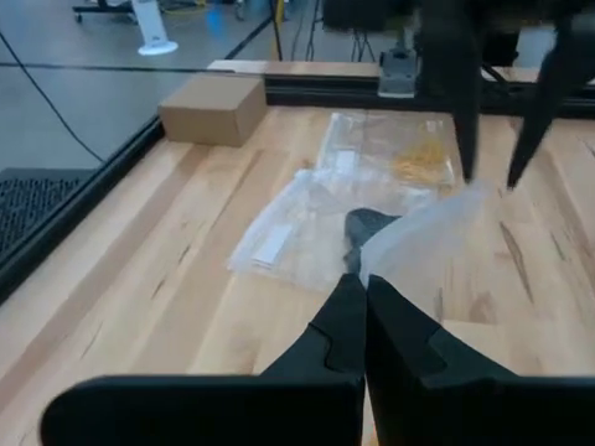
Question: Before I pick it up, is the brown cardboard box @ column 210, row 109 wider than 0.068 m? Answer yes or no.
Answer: Yes

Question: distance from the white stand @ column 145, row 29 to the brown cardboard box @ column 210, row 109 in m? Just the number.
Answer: 3.258

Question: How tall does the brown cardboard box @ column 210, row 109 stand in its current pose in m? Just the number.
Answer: 0.049

